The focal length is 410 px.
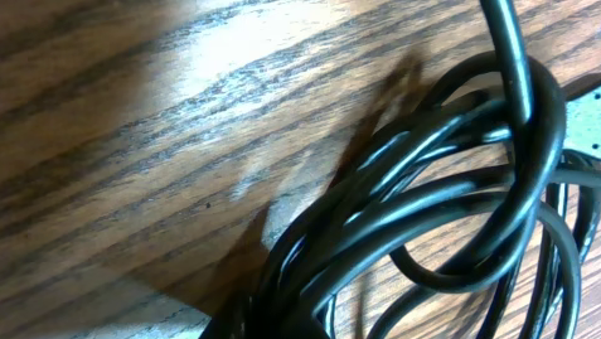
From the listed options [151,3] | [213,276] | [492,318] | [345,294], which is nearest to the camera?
[151,3]

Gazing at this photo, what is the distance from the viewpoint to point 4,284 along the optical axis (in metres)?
0.07

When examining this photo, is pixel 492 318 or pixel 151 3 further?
pixel 492 318

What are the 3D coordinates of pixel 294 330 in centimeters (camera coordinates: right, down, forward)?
(-0.1, 2.9, 7.3)

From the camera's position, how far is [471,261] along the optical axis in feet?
0.27

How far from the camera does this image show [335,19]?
7.7cm

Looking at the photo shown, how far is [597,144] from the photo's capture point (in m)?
0.11

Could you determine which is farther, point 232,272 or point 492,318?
point 492,318

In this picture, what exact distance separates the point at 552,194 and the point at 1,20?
13.2 centimetres

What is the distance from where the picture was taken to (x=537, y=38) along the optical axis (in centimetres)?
10.4

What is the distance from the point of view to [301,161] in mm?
87

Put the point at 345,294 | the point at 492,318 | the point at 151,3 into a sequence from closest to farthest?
the point at 151,3 < the point at 345,294 < the point at 492,318

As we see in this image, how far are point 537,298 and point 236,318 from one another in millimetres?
100

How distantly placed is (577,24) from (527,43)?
0.70 inches

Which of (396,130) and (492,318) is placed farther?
(492,318)

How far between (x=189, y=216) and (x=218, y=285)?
20 mm

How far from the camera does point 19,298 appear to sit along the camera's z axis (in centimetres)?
7.0

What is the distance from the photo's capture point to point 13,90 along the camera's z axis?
0.188 feet

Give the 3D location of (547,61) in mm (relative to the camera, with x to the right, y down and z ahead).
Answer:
(63, -28, 109)

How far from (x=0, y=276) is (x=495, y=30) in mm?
95

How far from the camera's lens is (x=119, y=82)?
0.06 m

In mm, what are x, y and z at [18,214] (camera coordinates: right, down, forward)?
(-47, 8, 65)

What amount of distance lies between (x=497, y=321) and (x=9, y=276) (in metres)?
0.14
